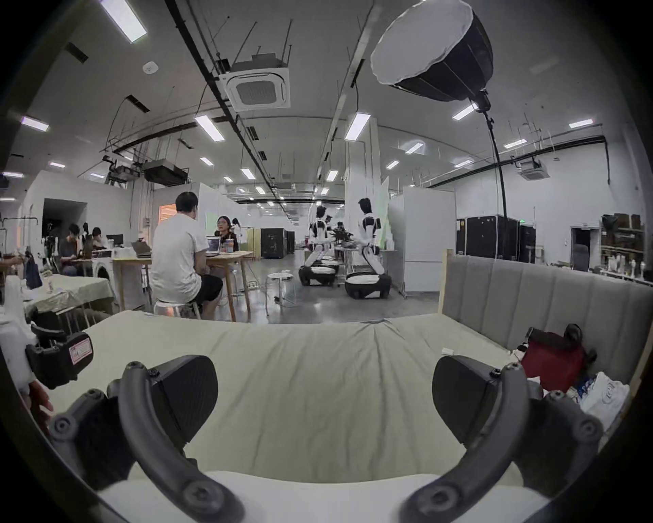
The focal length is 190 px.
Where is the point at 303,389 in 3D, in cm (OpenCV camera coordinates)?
(-6.3, 35.3, 45.9)

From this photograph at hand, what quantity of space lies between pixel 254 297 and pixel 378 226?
2200mm

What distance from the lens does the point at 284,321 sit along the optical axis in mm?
2067

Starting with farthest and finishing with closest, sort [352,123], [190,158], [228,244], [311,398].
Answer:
[190,158] > [352,123] > [228,244] > [311,398]

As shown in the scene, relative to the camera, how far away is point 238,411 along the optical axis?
34.7cm

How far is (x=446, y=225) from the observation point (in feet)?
9.090

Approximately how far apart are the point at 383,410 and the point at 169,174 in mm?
7403

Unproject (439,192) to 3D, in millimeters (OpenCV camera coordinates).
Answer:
(1858, -1145, 2714)

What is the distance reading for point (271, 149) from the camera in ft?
22.916

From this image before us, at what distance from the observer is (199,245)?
1.199 metres

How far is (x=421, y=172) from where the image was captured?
25.293 ft

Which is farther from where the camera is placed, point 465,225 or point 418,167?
point 418,167

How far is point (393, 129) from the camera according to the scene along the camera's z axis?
5582mm

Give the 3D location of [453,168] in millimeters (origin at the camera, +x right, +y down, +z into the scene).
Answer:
(5582, -4106, 6733)

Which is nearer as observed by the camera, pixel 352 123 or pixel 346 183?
pixel 352 123

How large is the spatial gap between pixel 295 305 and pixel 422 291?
6.682ft

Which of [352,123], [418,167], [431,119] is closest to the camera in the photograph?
[352,123]

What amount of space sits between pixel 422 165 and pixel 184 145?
33.532ft

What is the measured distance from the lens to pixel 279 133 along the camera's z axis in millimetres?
5880

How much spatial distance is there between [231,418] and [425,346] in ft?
2.311

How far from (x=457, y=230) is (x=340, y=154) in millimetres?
5115

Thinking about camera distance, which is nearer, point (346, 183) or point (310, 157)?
point (346, 183)

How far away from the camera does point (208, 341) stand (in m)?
0.656
